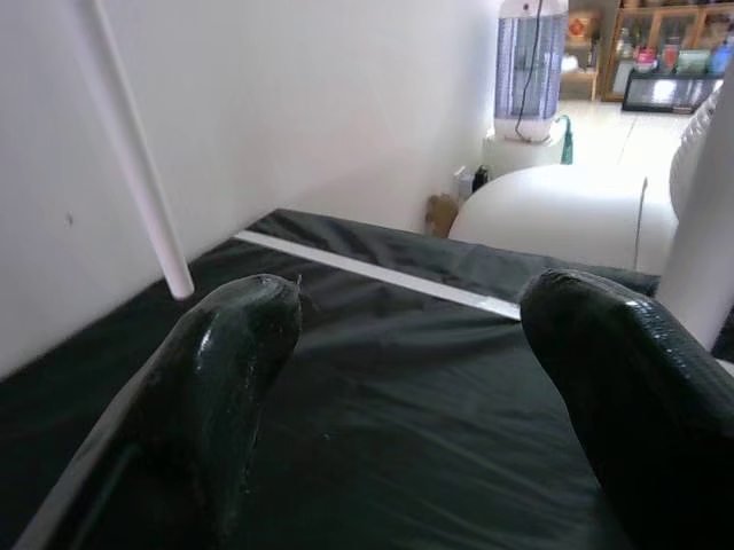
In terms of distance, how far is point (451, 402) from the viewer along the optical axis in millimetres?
436

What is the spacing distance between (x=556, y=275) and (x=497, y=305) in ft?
1.543

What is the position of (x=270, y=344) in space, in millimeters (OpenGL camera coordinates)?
(-18, -12, -82)

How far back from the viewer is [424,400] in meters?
0.441

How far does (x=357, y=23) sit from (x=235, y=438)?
3.043 ft

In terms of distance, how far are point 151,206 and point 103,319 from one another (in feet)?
0.505

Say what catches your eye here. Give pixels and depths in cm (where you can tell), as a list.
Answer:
- thin white rod (138, 162): 50.5 cm
- white wall (345, 103)

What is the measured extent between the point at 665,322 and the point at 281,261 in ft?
2.132

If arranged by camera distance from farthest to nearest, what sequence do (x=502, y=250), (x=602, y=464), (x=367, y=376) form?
(x=502, y=250)
(x=367, y=376)
(x=602, y=464)

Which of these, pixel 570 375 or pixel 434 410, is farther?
pixel 434 410

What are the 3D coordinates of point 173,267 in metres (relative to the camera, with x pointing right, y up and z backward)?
(-0.245, 0.008, -0.572)

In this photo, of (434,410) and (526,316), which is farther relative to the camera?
(434,410)

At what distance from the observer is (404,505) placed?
35.2 centimetres

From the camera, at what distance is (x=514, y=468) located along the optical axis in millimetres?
374

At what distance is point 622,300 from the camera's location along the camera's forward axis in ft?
0.244

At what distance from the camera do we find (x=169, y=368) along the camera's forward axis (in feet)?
0.204

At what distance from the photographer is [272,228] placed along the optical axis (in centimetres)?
79.2

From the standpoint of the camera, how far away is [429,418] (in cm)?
42.1
